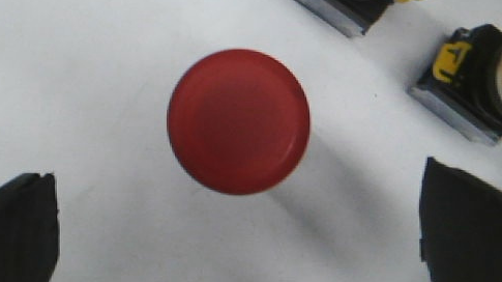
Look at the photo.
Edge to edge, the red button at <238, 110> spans 37 millimetres.
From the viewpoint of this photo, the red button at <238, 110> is 134 millimetres away.
